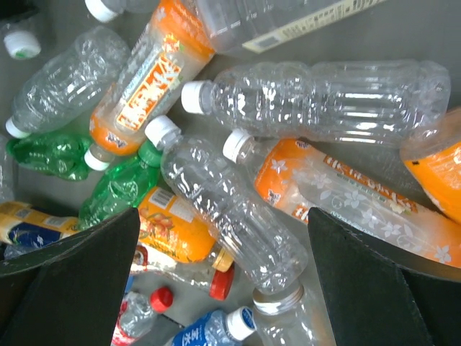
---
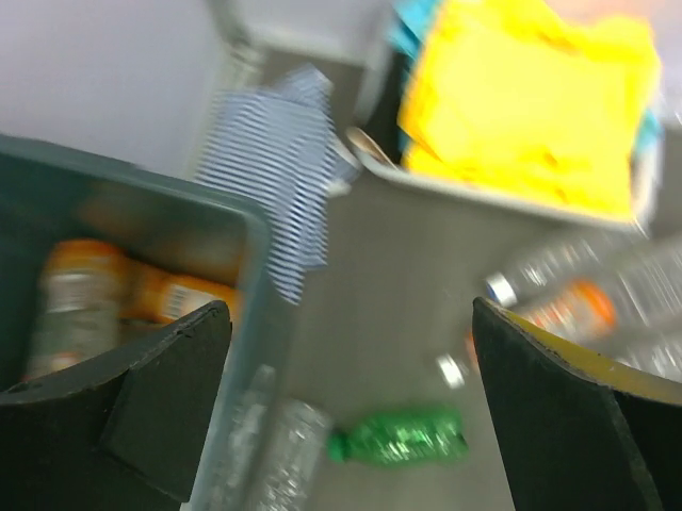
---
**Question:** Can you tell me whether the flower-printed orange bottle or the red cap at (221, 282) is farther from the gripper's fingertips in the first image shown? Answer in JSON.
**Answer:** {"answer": "red cap"}

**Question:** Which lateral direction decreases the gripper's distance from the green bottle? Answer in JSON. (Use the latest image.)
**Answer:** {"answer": "right"}

